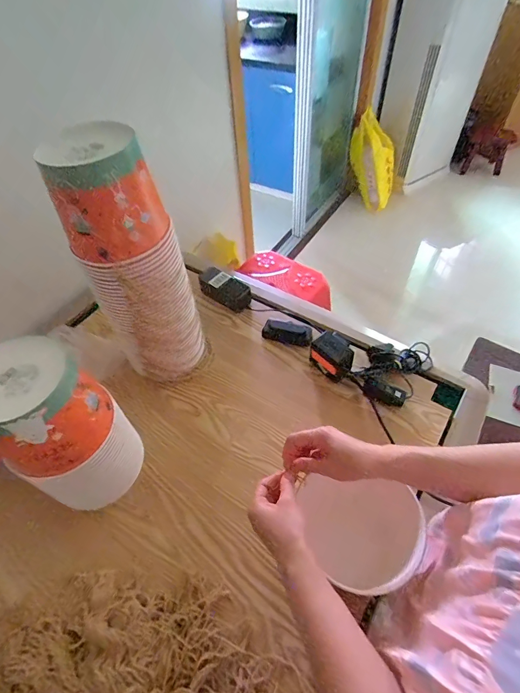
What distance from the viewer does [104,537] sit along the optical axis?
0.588m

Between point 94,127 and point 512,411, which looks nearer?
point 94,127

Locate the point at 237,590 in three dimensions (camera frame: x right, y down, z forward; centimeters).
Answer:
(-3.3, 35.7, 53.7)

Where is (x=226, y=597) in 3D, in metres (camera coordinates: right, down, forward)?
(-0.049, 0.361, 0.528)

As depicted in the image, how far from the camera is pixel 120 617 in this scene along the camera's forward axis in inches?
19.40

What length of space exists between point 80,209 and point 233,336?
419 millimetres

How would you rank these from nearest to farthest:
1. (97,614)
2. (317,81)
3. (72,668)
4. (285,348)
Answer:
(72,668) → (97,614) → (285,348) → (317,81)

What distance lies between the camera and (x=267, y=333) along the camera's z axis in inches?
32.67

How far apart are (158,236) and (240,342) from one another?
0.327 metres

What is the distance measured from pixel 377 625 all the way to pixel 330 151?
7.413ft

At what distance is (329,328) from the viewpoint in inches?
33.26

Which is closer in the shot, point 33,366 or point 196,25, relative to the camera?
point 33,366

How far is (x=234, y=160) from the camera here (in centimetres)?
142.1

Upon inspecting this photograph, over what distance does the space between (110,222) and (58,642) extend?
55.7 cm

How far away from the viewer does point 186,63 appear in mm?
1144

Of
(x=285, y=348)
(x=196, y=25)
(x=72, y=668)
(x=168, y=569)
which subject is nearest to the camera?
(x=72, y=668)

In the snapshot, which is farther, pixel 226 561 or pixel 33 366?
pixel 226 561

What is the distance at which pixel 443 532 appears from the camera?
46.2 cm

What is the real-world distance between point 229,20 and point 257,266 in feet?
2.221

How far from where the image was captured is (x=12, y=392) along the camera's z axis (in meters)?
0.447

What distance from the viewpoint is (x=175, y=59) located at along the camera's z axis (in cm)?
115.3

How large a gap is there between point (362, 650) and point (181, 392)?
0.507 m

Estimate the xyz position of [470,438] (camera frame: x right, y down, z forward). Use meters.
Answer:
(0.376, 0.166, 0.672)
